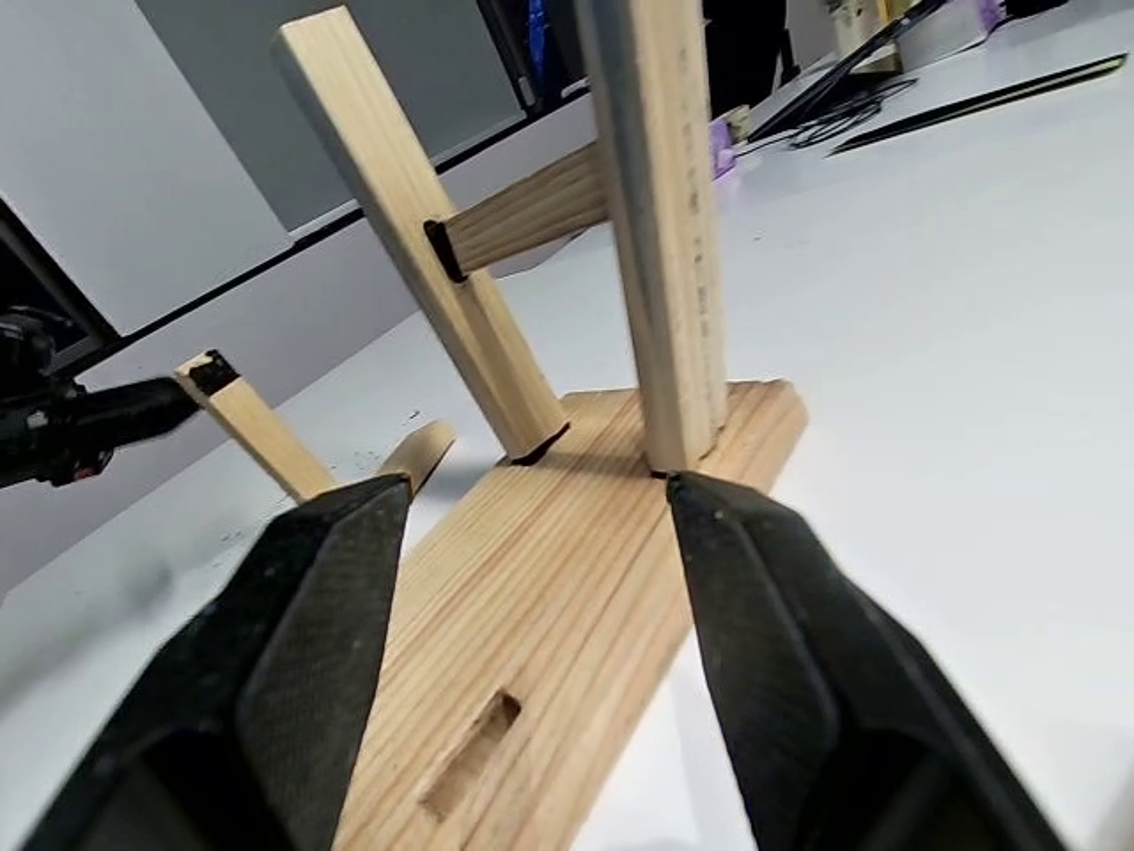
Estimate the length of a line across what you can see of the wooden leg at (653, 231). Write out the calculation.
Real span ≈ 3.4 cm
Edge pixels: (617, 236), (714, 224)
Span in pixels = √((714 − 617)² + (236 − 224)²) = 98 px
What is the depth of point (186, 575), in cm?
41.8
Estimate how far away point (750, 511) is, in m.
0.07
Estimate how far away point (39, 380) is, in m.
0.31
